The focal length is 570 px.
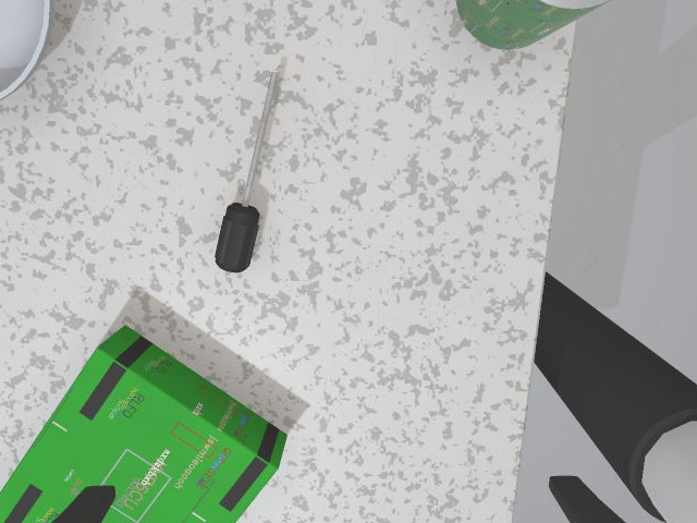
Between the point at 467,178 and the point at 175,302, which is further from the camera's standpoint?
the point at 175,302

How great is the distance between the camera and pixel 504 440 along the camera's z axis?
0.406m

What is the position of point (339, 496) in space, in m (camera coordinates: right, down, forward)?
(-0.007, 0.174, 0.420)

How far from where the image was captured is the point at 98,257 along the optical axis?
0.387 meters

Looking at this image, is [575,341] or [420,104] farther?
[575,341]

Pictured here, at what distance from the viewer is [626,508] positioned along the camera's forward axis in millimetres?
1432

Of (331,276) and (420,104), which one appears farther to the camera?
(331,276)

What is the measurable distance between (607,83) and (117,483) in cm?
121.9

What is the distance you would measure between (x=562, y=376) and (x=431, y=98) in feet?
0.988

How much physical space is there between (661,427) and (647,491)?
0.152 feet

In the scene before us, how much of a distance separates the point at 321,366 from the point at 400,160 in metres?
0.152

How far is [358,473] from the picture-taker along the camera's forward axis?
41.6 centimetres

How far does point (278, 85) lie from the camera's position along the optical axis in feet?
1.177

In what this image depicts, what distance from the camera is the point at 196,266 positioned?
38.6 centimetres

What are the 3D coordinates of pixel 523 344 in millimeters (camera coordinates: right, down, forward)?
(120, 57, 391)

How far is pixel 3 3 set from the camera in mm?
350

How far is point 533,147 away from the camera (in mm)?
362
